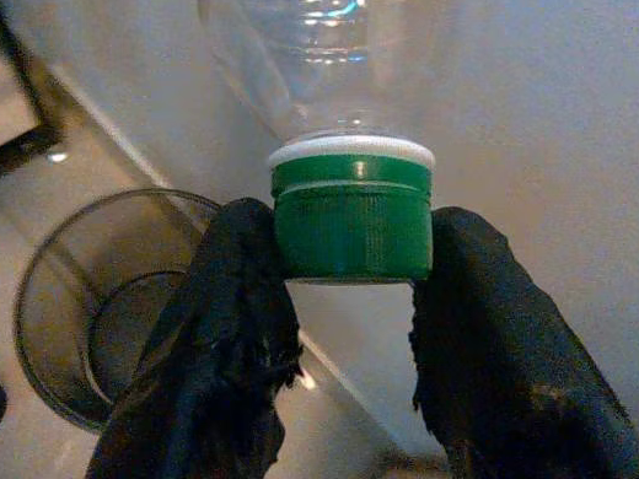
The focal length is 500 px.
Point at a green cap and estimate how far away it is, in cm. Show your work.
Pixel: (353, 211)
Edges: (276, 219), (429, 217)
Size in the image = √((429 − 276)² + (219 − 217)²) = 153 px
Real size ≈ 2.5 cm
Distance = focal length × real size / size in the image = 500 × 2.5 / 153 = 8.2 cm
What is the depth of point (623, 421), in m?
0.058
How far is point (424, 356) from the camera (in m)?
0.082
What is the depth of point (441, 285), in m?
0.081
